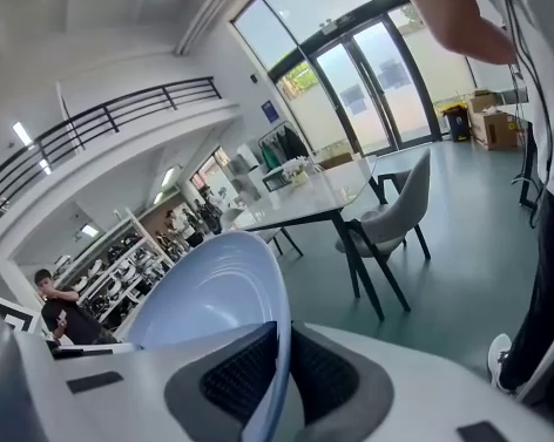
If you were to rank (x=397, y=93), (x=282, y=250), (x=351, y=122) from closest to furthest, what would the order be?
(x=282, y=250)
(x=397, y=93)
(x=351, y=122)

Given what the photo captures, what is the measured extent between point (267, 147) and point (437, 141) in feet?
10.876

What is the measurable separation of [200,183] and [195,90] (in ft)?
9.796

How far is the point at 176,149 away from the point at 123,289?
11.251 feet

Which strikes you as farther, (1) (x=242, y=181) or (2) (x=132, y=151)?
(1) (x=242, y=181)

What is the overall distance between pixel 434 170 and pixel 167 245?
6091 millimetres

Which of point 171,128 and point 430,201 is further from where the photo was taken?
point 171,128

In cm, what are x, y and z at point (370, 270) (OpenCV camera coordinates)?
(65.7, 34.1, 112.0)

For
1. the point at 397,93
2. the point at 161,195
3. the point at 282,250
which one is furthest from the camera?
the point at 161,195

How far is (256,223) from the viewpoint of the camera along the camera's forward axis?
102.2 centimetres

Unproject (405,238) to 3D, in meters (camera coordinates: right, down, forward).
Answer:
(0.980, 0.120, 1.160)

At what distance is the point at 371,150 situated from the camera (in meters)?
3.148

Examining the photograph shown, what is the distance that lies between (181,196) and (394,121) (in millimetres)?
6446

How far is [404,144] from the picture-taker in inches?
106.32

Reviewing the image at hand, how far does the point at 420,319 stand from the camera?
2.137 feet

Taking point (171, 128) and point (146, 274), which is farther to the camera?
point (171, 128)

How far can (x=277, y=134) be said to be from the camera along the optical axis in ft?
11.586

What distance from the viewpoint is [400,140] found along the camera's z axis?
2706mm

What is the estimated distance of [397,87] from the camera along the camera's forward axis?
2258mm

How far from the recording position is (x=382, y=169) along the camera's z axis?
2545 mm

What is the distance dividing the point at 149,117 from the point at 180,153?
188.6 cm

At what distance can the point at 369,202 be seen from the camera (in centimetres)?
184.3

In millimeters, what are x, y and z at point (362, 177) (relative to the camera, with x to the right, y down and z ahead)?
(374, -198, 731)
